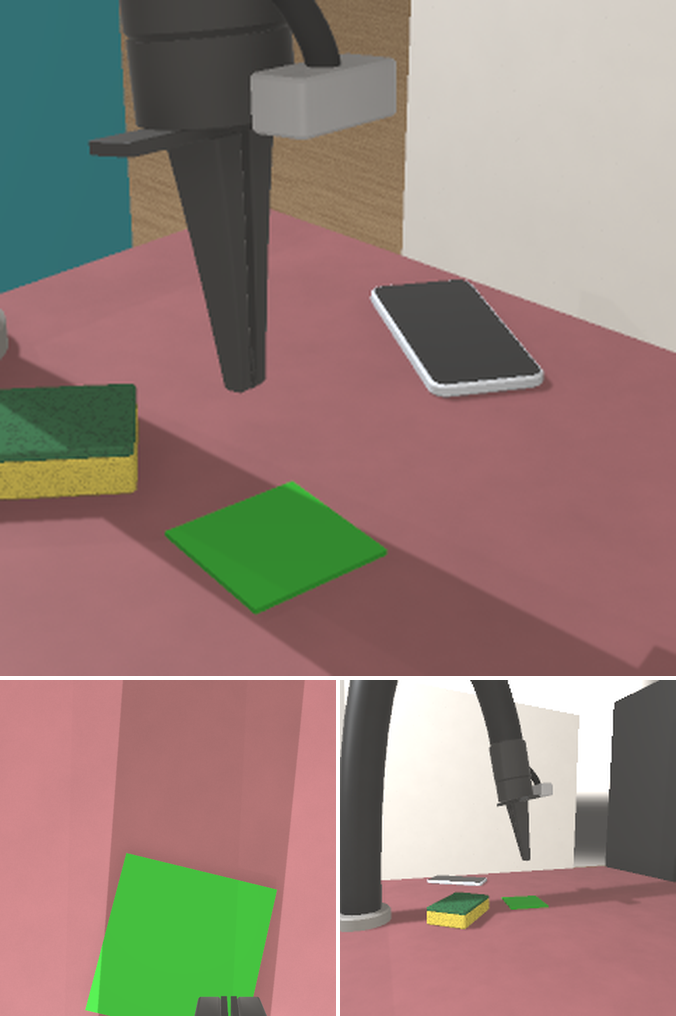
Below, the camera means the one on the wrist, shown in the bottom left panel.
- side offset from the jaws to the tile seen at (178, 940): 0.021 meters to the left
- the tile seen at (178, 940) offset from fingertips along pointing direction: 0.085 meters
